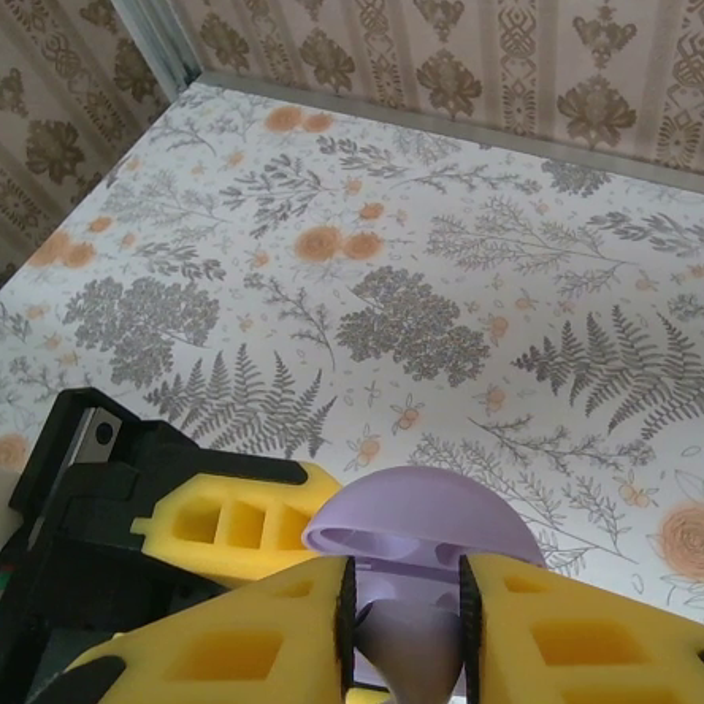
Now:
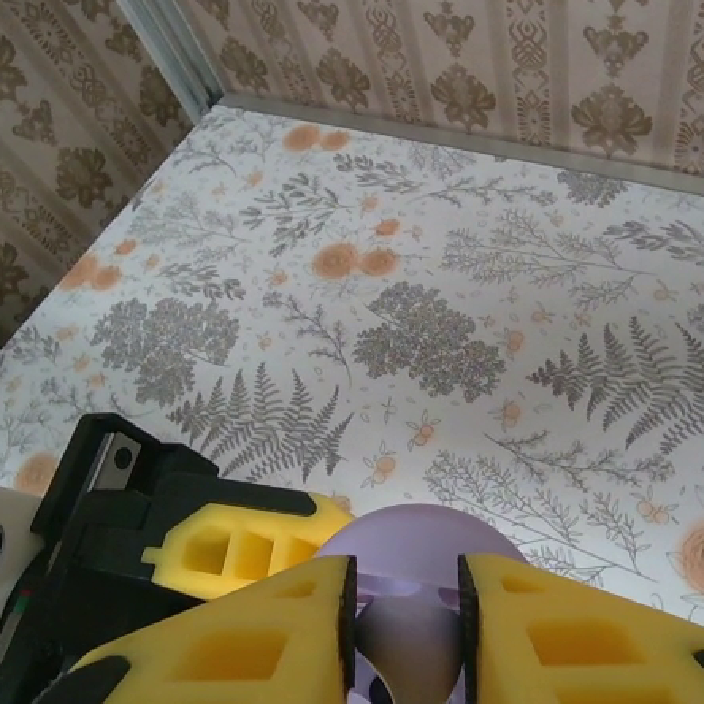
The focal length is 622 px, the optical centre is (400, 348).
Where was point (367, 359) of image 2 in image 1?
[350, 342]
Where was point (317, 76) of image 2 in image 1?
[301, 57]
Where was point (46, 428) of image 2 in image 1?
[16, 409]
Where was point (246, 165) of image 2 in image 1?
[226, 145]
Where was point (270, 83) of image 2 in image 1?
[251, 62]
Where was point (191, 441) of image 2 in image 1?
[170, 422]
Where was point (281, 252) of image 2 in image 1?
[262, 234]
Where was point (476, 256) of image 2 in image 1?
[461, 242]
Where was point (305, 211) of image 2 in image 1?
[287, 193]
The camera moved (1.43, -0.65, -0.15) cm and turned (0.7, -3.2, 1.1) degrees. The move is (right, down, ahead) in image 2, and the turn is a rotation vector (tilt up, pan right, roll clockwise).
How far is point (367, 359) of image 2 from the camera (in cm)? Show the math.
In image 1: (350, 342)
Lens distortion: small
Without the rotation = (350, 342) rotated by (-0.7, 3.2, -1.1) degrees = (385, 350)
Disparity in x = 385 - 367 = 18 px
Pixels from centre = 385 - 400 = -15 px
Depth = (focal length × move right - pixels from centre × move ahead) / disparity = (622 × 1.43 - (-15) × (-0.15)) / 18 = (889.46 - 2.25) / 18 = 887.21 / 18 = 49.3 cm
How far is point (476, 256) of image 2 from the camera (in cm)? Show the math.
In image 1: (461, 242)
Lens distortion: small
Without the rotation = (461, 242) rotated by (-0.7, 3.2, -1.1) degrees = (494, 248)
Disparity in x = 494 - 476 = 18 px
Pixels from centre = 494 - 400 = 94 px
Depth = (focal length × move right - pixels from centre × move ahead) / disparity = (622 × 1.43 - 94 × (-0.15)) / 18 = (889.46 - (-14.1)) / 18 = 903.56 / 18 = 50.2 cm
